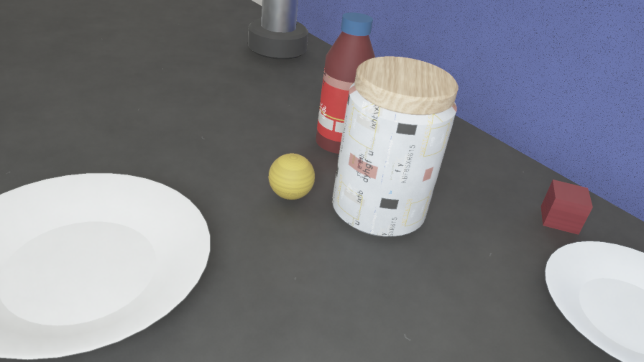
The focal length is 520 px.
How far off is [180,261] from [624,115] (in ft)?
2.128

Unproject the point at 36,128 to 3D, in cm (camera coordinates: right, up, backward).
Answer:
(-29.6, 5.4, -53.8)

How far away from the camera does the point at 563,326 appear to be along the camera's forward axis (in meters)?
0.396

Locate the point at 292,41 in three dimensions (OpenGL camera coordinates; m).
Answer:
(-0.042, 0.202, -0.750)

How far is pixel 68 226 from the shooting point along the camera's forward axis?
0.419 metres

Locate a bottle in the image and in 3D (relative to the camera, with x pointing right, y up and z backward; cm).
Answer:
(342, 77), at (2.0, 10.3, -51.6)

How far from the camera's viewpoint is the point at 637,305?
418 mm

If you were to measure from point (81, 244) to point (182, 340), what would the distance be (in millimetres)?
123

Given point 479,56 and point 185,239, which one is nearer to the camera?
point 185,239

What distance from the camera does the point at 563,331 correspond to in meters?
0.392

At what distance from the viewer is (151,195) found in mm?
440

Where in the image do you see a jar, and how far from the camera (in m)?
[393,144], 0.399 m

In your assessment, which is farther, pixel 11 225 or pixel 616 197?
pixel 616 197

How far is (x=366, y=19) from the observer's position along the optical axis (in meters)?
0.504

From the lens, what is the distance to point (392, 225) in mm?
445

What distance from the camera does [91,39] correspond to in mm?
746

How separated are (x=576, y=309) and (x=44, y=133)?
518mm

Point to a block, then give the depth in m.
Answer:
(566, 207), 0.483 m

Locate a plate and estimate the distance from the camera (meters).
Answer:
(93, 261), 0.391 meters

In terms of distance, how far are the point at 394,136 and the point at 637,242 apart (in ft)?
0.917

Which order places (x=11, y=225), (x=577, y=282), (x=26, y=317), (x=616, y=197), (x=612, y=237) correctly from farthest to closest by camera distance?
(x=616, y=197) > (x=612, y=237) > (x=577, y=282) > (x=11, y=225) > (x=26, y=317)
